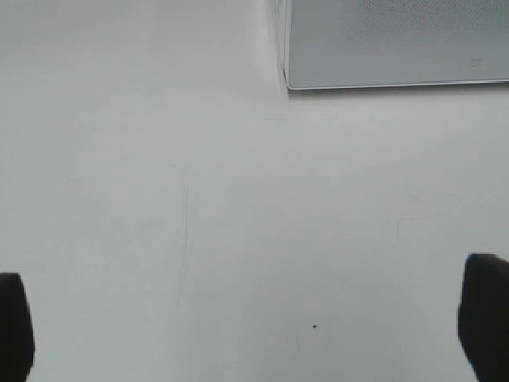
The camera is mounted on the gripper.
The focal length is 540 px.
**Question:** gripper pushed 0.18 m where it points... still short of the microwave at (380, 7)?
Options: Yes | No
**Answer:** Yes

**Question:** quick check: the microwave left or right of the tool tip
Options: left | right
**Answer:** right

